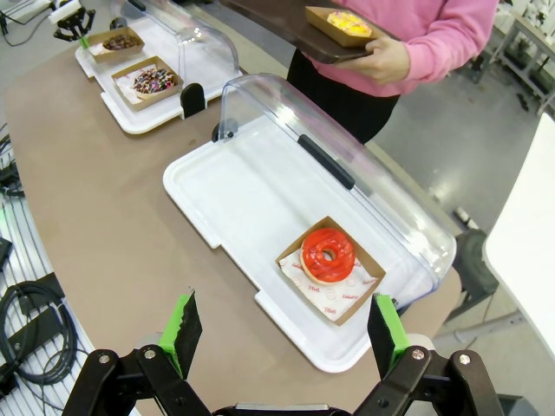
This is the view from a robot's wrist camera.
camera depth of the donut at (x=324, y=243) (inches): 19.8
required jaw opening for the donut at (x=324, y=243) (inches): 3.6
